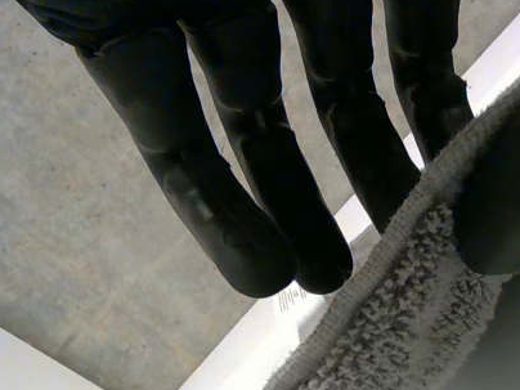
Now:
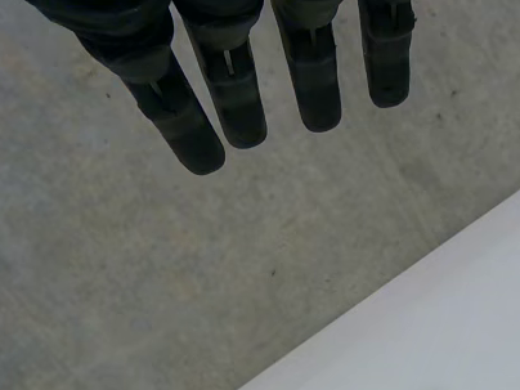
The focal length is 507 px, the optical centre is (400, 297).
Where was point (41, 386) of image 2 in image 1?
[83, 316]
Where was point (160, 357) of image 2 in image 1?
[188, 266]
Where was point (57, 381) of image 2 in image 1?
[96, 309]
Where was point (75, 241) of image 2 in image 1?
[67, 163]
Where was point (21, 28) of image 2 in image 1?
out of view
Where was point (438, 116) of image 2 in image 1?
out of view
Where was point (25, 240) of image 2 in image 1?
[16, 171]
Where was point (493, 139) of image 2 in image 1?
out of view
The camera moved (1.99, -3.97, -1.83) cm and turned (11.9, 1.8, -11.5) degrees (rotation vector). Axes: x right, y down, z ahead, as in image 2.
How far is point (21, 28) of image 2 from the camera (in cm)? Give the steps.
Match in image 1: out of view, so can't triangulate
Depth ~ 54.8 cm
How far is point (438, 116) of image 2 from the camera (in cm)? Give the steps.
Match in image 1: out of view, so can't triangulate
Depth ~ 70.2 cm
